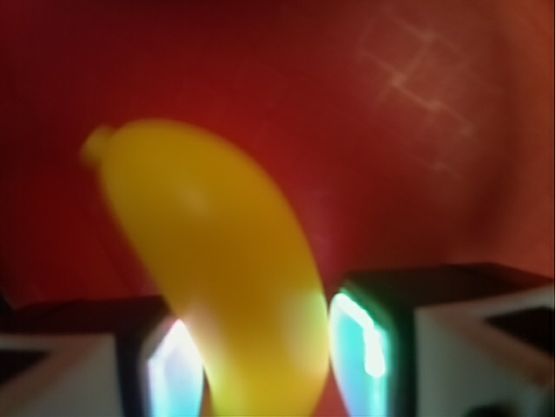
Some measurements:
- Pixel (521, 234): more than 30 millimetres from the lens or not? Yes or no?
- Yes
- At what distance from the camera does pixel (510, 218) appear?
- Roughly 6.5 centimetres
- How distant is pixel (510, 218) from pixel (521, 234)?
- Roughly 0.5 centimetres
